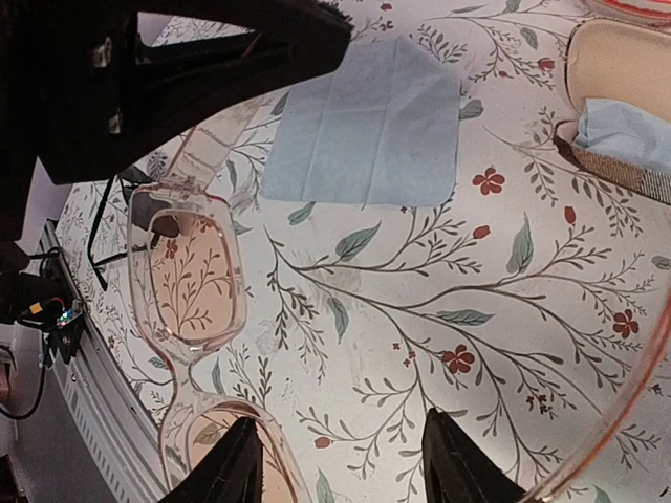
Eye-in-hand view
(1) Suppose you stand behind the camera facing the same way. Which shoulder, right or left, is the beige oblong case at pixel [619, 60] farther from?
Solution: left
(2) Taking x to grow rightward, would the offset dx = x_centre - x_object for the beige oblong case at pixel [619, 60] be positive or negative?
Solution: negative
